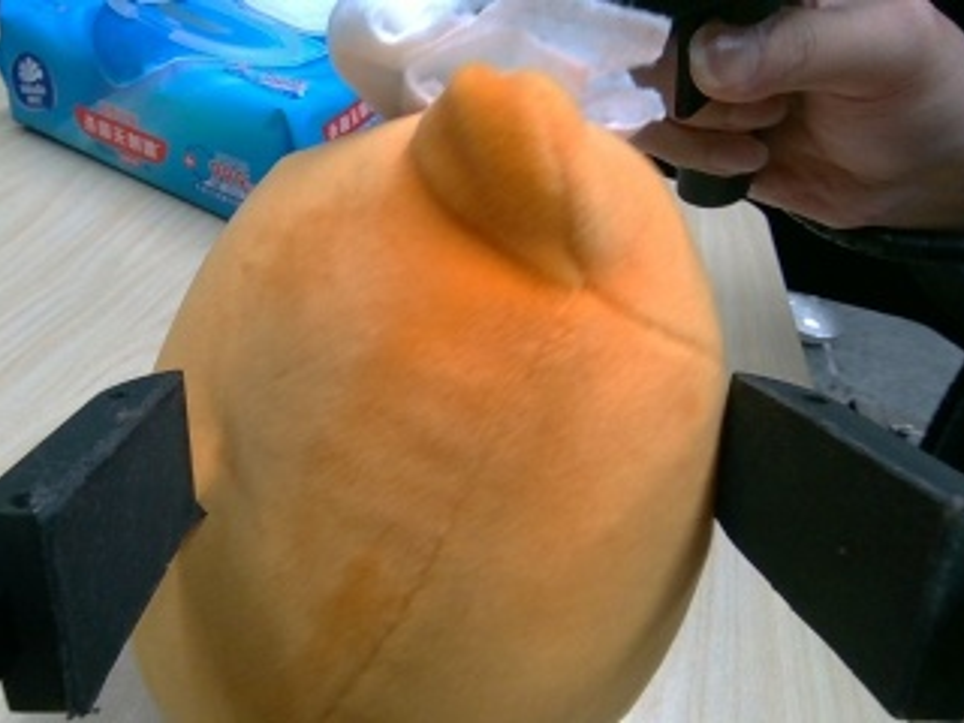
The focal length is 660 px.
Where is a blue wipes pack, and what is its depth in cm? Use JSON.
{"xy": [185, 88], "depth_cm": 28.6}
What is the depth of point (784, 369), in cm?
28.6
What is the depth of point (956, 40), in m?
0.174
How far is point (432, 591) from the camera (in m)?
0.089
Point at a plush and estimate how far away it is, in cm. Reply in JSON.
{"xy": [444, 341], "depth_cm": 8.3}
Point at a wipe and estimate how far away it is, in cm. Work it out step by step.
Location: (402, 43)
Endpoints: (330, 46), (631, 69)
Apparent size = √((631 - 330)² + (69 - 46)²) = 302 px
Actual size ≈ 5.0 cm
Depth = focal length · actual size / apparent size = 660 · 5.0 / 302 = 10.9 cm
